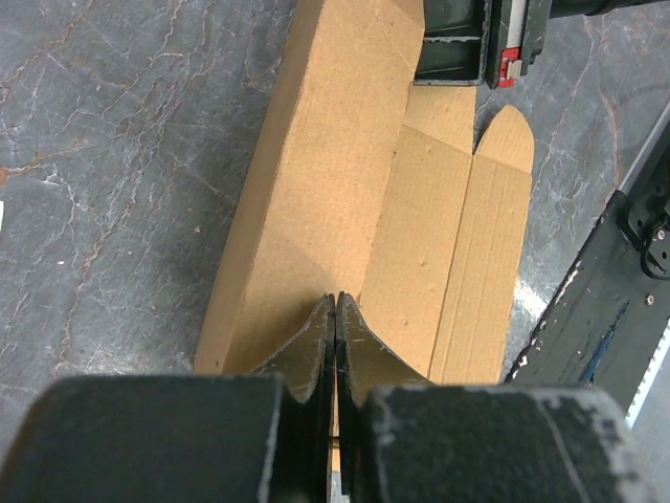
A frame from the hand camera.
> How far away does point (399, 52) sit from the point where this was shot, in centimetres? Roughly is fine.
17 centimetres
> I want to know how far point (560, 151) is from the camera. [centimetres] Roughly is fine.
32 centimetres
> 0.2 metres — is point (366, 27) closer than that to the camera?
Yes
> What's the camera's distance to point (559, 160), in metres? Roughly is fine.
0.32 metres
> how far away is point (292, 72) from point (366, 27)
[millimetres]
34 millimetres
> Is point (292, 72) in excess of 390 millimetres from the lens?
No
